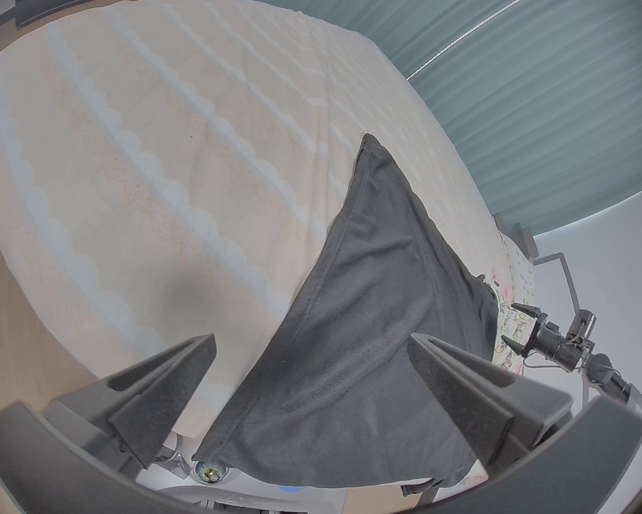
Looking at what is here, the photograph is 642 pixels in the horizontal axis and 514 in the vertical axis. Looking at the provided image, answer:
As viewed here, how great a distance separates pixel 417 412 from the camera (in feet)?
0.71

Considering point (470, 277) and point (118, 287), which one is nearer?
point (118, 287)

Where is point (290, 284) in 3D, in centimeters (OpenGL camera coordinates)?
(-2.4, -2.2, -16.3)

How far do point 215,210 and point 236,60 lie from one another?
213mm

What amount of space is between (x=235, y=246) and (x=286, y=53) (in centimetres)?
34.6

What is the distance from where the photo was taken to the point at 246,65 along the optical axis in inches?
7.48

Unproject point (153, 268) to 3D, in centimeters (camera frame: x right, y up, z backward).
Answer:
(-10.0, -0.9, -10.5)

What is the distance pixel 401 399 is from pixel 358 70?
68.3 centimetres

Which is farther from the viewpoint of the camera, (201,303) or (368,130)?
(368,130)

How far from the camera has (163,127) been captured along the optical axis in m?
0.12

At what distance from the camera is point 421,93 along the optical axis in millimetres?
1093

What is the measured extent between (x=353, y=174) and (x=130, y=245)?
241 millimetres

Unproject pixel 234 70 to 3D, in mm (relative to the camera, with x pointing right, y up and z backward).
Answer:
(-99, 214, -175)

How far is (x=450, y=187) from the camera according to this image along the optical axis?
1.884ft

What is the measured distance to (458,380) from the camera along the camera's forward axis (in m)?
0.06

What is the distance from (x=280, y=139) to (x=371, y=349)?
0.22 m

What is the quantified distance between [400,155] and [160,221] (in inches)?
16.02

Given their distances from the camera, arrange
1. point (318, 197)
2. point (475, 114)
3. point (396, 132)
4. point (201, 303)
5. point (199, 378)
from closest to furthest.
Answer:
point (199, 378), point (201, 303), point (318, 197), point (396, 132), point (475, 114)

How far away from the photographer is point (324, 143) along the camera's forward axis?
0.737 feet

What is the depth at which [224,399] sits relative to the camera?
115mm

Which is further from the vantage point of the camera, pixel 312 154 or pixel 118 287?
pixel 312 154

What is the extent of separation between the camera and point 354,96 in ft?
1.11

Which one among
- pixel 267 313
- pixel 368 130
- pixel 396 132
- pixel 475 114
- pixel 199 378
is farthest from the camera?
pixel 475 114
